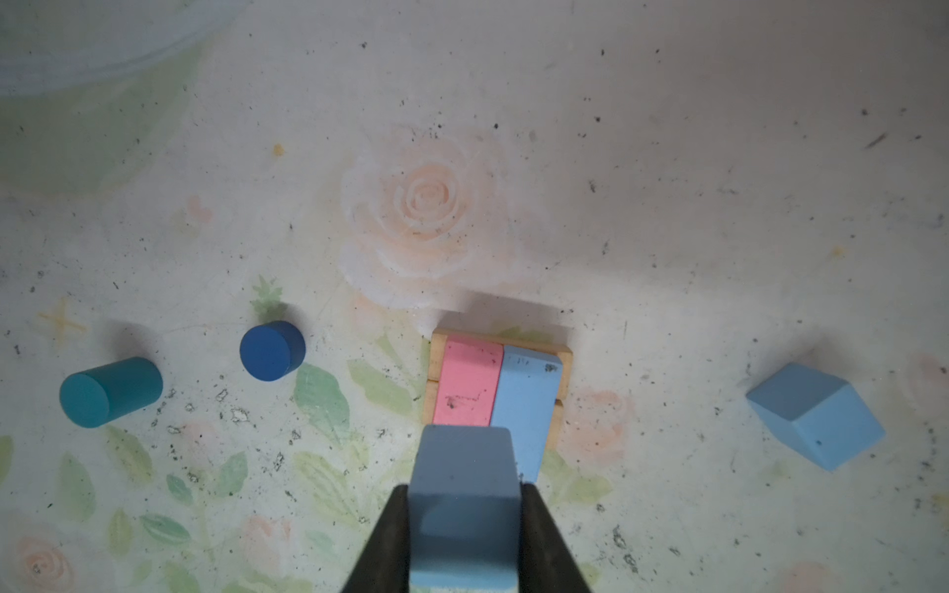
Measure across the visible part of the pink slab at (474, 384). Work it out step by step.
Real size ≈ 2.8 cm
Edges: (439, 378), (496, 389)
Size in the image = sqrt((496 - 439)^2 + (389 - 378)^2) = 58 px
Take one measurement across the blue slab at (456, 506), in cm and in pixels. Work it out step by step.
Real size ≈ 2.8 cm
Edges: (409, 505), (520, 508)
Size in the image = sqrt((520 - 409)^2 + (508 - 505)^2) = 111 px
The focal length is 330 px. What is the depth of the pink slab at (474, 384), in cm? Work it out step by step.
Depth = focal length * real size / size in the image = 330 * 2.8 / 58 = 15.9 cm
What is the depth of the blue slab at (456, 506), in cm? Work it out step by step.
Depth = focal length * real size / size in the image = 330 * 2.8 / 111 = 8.3 cm
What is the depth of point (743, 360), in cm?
18.0
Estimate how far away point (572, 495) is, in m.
0.20
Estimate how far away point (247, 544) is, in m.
0.22
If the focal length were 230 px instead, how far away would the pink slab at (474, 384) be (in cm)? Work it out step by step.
Depth = focal length * real size / size in the image = 230 * 2.8 / 58 = 11.1 cm
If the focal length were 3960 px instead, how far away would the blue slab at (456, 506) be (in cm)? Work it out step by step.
Depth = focal length * real size / size in the image = 3960 * 2.8 / 111 = 99.9 cm
